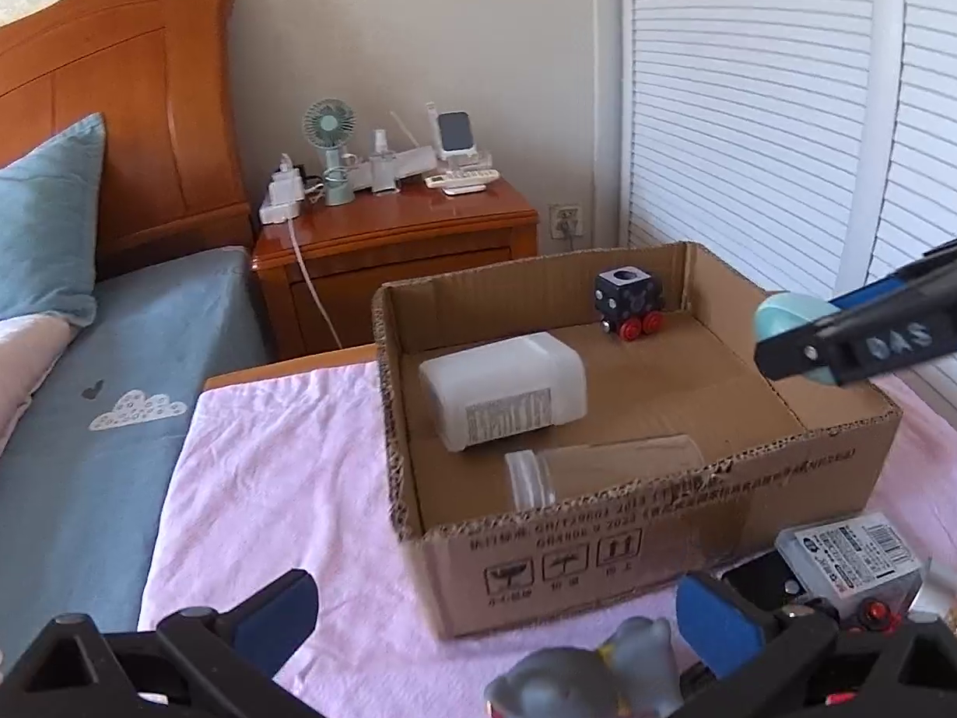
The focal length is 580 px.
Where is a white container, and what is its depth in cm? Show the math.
Location: (514, 385)
Endpoints: (433, 408), (584, 368)
Size in the image = sqrt((584 - 433)**2 + (408 - 368)**2) = 156 px
Actual size ~ 8.7 cm
Distance = focal length * actual size / size in the image = 580 * 8.7 / 156 = 32.3 cm
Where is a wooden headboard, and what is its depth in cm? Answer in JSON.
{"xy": [134, 48], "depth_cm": 73.3}
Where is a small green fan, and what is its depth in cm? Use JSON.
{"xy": [329, 122], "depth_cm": 92.1}
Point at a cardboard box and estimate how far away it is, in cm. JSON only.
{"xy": [791, 452], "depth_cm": 22.9}
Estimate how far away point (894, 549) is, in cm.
25.5
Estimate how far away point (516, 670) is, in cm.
19.6
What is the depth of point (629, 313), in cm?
40.8
